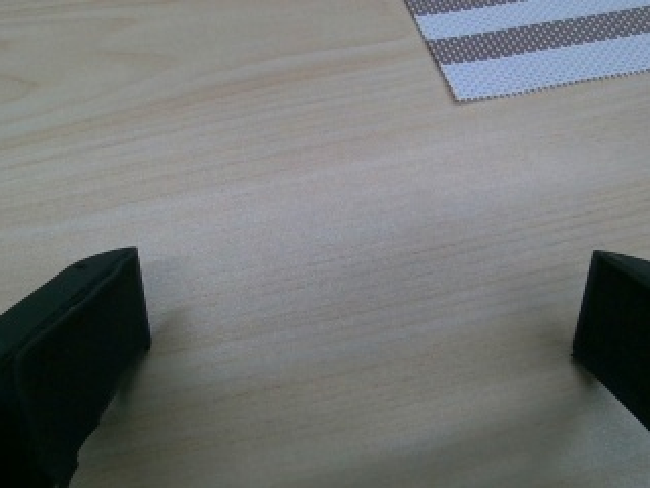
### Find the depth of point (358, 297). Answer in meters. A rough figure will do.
0.10 m

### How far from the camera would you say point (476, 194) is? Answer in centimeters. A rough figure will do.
11 cm

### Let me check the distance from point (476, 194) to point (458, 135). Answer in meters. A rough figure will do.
0.02 m

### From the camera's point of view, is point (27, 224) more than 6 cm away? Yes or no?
Yes

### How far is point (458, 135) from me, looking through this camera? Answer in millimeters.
120 mm

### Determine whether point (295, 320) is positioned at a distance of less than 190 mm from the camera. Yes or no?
Yes

